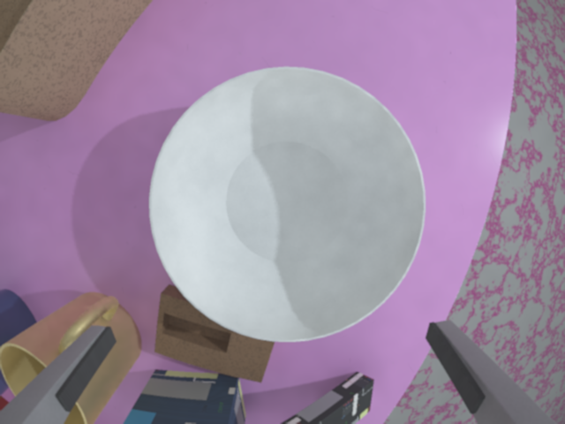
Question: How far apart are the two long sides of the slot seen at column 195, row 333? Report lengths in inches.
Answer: 0.8in

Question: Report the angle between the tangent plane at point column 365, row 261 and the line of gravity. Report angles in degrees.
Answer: 44°

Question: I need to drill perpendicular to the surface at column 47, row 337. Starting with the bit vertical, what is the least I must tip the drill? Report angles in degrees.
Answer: 89°

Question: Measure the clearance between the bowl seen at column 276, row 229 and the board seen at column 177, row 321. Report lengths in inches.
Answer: 0.6in

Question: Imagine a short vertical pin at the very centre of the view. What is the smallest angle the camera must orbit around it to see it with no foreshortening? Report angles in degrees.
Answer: 83°

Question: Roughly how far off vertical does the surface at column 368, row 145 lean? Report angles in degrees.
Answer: 43°

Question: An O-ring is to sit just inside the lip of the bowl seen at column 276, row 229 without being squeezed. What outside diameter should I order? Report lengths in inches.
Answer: 6.4in

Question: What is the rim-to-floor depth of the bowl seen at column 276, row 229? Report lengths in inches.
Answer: 2.0in

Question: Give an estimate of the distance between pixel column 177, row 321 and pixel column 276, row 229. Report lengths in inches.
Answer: 4.6in

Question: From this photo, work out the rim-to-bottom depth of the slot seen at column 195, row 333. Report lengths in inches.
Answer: 0.6in

